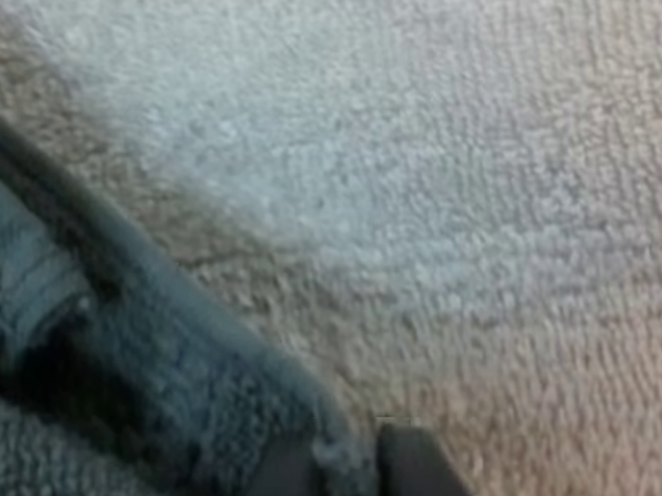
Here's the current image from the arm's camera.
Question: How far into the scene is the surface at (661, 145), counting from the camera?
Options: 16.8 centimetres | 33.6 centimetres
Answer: 16.8 centimetres

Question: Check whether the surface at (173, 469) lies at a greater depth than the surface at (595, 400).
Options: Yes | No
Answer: No

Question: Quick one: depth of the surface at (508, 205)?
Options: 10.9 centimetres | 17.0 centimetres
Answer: 17.0 centimetres

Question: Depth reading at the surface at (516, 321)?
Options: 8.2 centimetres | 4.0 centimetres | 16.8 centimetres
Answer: 16.8 centimetres

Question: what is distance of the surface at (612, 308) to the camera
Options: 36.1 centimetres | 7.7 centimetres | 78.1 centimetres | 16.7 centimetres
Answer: 16.7 centimetres

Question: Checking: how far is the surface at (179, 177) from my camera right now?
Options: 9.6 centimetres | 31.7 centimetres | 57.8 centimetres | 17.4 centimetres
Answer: 17.4 centimetres

